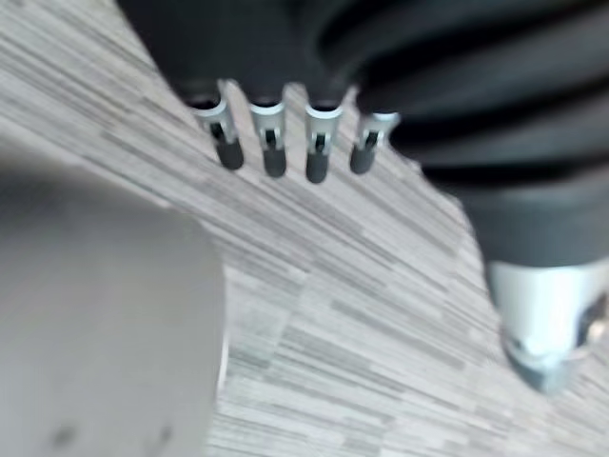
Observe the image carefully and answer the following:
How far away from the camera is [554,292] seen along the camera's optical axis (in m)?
0.181

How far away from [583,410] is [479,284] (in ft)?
3.164

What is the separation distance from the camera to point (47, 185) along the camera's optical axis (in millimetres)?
141

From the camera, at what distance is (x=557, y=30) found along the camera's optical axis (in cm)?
9.0

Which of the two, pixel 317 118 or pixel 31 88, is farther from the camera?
pixel 31 88

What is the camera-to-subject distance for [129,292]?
5.57 inches

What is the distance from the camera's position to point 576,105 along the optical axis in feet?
0.339

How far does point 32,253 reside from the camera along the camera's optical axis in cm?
11.8

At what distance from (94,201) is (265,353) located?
1.784 feet

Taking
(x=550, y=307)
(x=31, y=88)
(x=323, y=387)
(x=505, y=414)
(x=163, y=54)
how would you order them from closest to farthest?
(x=163, y=54), (x=550, y=307), (x=31, y=88), (x=323, y=387), (x=505, y=414)

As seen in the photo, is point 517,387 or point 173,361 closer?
point 173,361

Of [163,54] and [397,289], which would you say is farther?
[397,289]

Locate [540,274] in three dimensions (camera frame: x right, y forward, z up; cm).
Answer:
(13.8, 17.3, -2.3)

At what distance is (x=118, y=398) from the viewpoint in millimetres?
121

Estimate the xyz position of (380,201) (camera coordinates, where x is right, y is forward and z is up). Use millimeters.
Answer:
(194, 823, 103)

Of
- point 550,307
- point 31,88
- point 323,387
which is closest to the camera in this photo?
point 550,307

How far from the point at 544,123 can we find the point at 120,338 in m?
0.197

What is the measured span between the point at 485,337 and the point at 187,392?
111.3 cm

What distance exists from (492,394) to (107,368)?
1215 mm

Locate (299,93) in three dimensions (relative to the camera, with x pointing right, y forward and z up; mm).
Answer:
(-33, 718, 358)

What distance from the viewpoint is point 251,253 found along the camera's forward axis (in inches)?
24.71

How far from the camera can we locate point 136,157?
1.781ft

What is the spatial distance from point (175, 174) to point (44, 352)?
51.9cm
